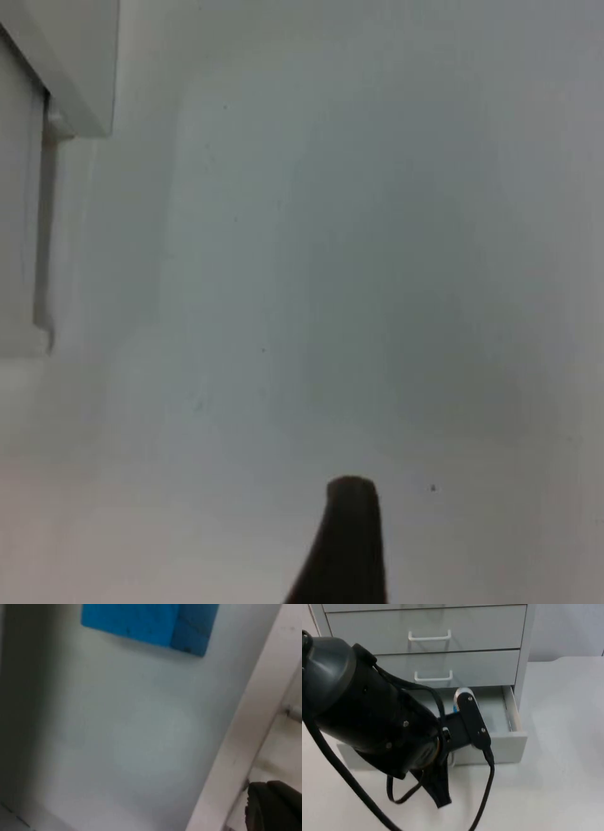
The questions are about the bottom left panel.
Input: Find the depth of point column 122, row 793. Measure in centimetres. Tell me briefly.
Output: Roughly 23 cm.
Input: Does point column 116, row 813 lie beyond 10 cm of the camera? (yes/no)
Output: yes
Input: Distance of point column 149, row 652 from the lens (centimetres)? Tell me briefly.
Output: Estimated at 21 cm.
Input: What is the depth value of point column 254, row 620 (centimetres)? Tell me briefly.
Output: Approximately 17 cm.
